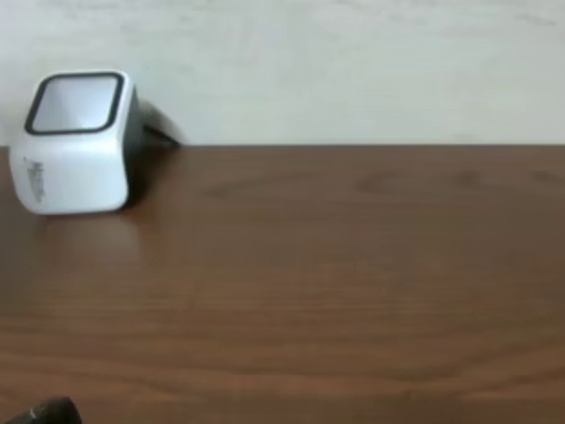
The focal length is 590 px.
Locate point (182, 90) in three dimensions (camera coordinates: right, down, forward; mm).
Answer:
(-95, -120, 608)

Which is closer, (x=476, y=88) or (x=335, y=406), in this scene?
(x=335, y=406)

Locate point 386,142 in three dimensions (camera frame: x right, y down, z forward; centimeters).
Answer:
(10.8, -7.1, 60.3)

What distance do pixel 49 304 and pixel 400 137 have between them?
14.10 inches

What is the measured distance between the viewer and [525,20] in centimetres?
52.7

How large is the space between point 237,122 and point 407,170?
0.185 meters

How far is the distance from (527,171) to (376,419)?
0.321m

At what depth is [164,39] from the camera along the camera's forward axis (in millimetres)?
587

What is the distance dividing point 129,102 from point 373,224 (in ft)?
0.775

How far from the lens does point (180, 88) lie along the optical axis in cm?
60.7

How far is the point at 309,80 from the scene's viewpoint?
585 millimetres

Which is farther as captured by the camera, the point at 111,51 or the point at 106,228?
the point at 111,51

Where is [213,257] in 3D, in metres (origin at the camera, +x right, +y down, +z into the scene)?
(-0.048, 0.033, 0.441)

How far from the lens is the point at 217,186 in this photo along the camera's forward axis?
0.544 metres

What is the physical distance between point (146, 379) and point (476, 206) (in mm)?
289

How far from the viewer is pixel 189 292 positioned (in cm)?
40.7

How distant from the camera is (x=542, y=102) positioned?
56.0 cm

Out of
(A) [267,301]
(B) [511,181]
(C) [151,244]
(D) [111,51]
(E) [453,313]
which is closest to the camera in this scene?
(E) [453,313]

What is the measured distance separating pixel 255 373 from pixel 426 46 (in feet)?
1.197

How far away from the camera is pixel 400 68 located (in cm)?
56.5

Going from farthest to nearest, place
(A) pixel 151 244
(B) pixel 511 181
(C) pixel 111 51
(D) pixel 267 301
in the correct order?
1. (C) pixel 111 51
2. (B) pixel 511 181
3. (A) pixel 151 244
4. (D) pixel 267 301

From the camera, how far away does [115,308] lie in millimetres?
399

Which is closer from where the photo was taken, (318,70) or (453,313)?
(453,313)
